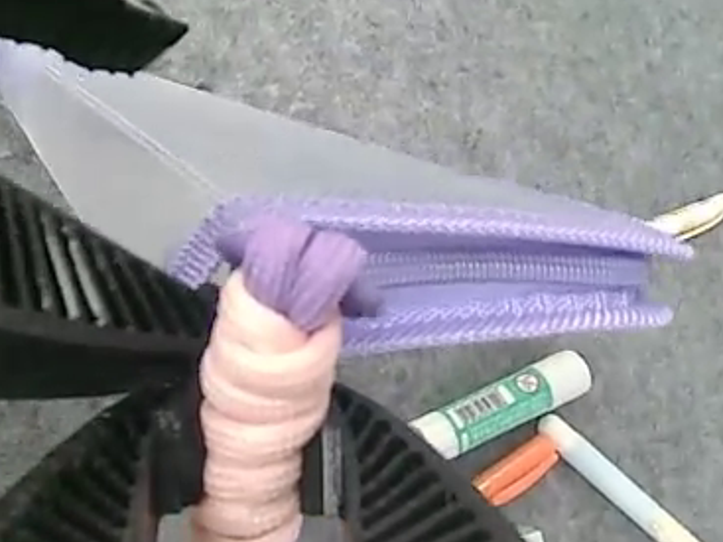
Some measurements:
(1) From the camera, how far is point 603,357?
Solution: 400 mm.
(2) distance from camera to point 302,326?
Solution: 108 mm.
(3) For this image, determine the depth of point 436,296.
Solution: 151 mm.
